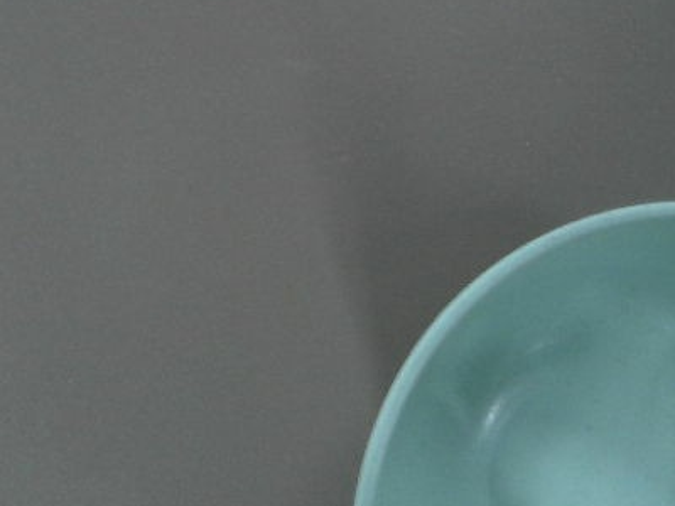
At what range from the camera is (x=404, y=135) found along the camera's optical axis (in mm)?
211

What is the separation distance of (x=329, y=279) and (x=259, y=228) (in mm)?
23

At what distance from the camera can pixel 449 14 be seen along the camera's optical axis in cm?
21.4

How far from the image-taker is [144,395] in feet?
0.66

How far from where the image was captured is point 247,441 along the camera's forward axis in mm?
203

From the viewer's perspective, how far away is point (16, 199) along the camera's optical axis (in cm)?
20.2

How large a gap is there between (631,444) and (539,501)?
0.093 ft

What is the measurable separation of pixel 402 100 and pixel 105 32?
8.2 centimetres

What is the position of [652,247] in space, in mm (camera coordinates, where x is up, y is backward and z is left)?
(2, -184, -73)

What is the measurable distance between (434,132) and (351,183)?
0.03 m

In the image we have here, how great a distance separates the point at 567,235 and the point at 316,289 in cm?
6.6

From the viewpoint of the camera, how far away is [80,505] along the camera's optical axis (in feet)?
0.65

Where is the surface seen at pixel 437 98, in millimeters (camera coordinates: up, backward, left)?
(42, -212, -27)

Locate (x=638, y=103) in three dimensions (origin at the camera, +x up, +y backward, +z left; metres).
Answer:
(0.041, -0.217, -0.083)

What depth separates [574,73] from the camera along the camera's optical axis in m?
0.22

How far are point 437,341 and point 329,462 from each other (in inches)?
1.77

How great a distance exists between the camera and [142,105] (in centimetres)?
20.6

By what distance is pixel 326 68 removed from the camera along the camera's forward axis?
0.21 metres
